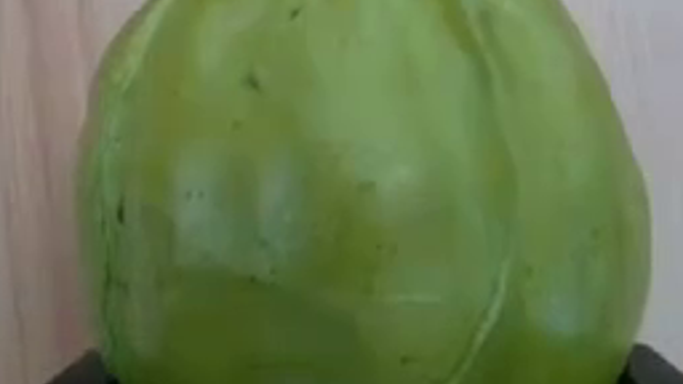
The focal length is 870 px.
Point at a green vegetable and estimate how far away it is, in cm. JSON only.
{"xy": [364, 262], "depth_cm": 8.2}
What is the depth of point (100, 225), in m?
0.09
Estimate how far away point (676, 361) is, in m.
0.14
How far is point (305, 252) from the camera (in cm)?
8.2
